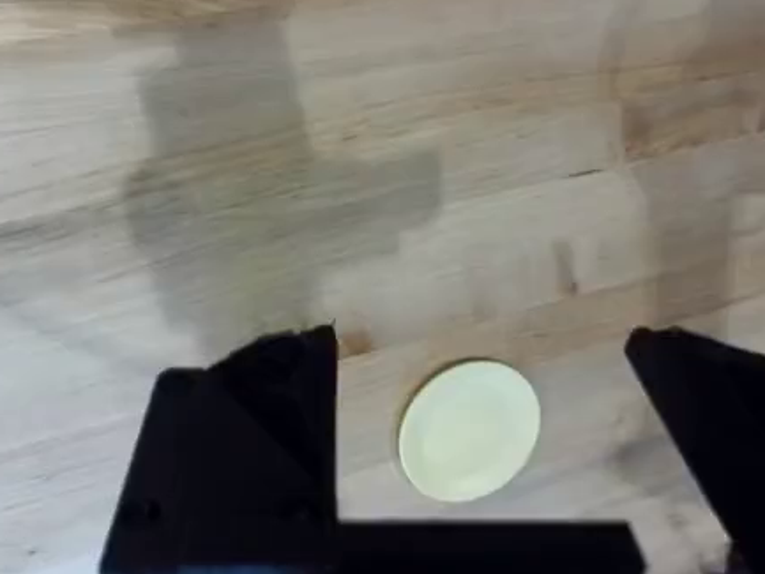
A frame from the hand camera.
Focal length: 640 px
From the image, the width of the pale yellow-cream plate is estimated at 11.4 cm.
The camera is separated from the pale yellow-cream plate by 48.3 cm.
